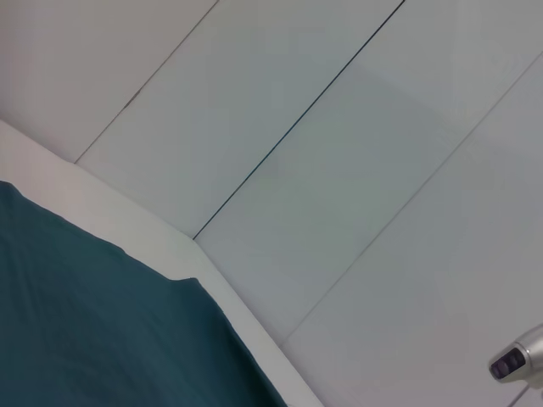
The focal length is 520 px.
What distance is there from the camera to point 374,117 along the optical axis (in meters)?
1.190

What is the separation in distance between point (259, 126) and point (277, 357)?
0.545 meters

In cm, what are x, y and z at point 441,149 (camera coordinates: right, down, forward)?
(36.2, -11.9, 107.4)

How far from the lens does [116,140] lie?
105.9 centimetres

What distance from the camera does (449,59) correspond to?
1.146 meters

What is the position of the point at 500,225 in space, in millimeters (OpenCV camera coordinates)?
(427, 33, 952)

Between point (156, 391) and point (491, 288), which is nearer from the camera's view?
point (156, 391)

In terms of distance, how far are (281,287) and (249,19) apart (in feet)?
1.884

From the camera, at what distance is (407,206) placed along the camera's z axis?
3.495ft

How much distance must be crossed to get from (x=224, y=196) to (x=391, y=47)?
1.772 ft

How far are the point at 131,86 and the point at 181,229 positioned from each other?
1.318ft

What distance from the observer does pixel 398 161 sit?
1.117 meters

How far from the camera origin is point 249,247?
1232 mm

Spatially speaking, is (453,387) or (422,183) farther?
(422,183)

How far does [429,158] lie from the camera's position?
1081 millimetres

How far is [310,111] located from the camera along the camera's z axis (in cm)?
129.1

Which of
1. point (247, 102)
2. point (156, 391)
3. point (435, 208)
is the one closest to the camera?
point (156, 391)

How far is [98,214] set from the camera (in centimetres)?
87.6

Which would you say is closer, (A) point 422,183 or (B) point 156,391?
(B) point 156,391

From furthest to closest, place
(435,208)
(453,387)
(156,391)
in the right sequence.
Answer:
(435,208)
(453,387)
(156,391)

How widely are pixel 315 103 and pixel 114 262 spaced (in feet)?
2.415

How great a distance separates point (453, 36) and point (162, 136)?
2.233 feet

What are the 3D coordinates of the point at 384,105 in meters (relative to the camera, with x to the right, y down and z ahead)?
(0.271, -0.233, 1.188)
